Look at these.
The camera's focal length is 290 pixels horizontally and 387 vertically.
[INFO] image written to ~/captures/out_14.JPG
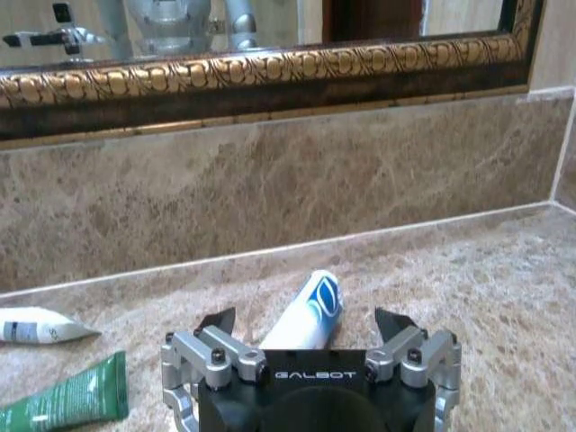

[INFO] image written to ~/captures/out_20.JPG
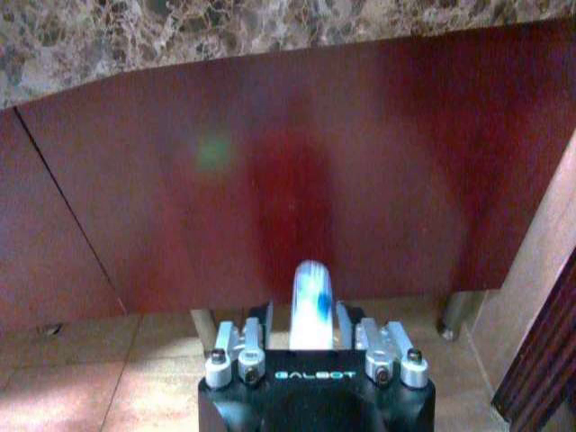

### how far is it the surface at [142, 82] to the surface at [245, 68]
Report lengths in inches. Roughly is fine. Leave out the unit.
5

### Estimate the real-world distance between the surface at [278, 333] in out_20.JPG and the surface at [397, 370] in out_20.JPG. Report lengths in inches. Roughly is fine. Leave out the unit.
27

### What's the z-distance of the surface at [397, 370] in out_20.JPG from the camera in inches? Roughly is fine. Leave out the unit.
5

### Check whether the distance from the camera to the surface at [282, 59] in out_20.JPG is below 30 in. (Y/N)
Y

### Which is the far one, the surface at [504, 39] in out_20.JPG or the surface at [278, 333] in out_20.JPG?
surface at [278, 333] in out_20.JPG

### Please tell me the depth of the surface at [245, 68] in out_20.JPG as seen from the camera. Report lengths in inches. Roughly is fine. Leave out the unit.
14

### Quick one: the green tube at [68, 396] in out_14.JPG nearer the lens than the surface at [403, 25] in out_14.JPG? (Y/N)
Y

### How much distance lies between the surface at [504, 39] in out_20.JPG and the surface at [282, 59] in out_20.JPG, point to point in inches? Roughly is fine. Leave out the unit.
10

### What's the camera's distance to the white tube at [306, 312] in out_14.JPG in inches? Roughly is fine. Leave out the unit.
9

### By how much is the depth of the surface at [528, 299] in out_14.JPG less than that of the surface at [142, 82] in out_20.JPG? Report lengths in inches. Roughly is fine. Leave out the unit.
3

